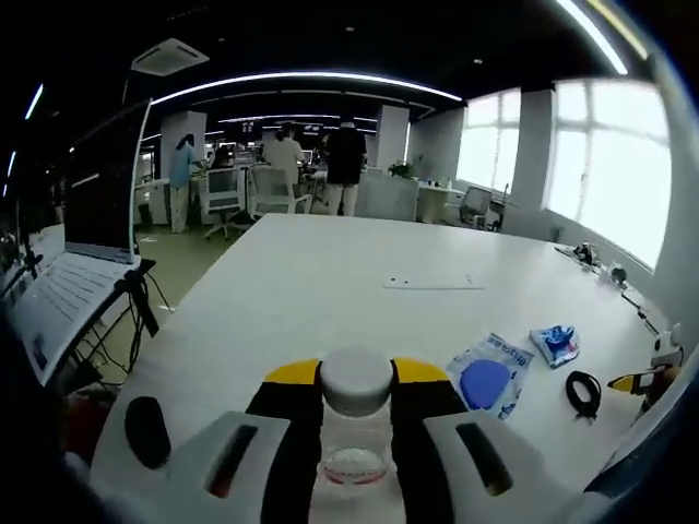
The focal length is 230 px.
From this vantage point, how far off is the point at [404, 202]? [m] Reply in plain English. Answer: Roughly 1.67 meters from the viewpoint.
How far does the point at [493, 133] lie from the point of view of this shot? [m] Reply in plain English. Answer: Maybe 3.02 meters.
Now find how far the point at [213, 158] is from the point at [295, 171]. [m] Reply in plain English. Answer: ~1.17 meters
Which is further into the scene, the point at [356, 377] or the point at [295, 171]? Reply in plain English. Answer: My answer is the point at [295, 171].
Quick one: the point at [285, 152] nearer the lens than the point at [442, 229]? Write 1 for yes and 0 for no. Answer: 0
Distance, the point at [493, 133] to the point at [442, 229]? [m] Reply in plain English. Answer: It comes to 3.41 meters.
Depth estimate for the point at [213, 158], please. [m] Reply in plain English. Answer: 2.41 meters, roughly.
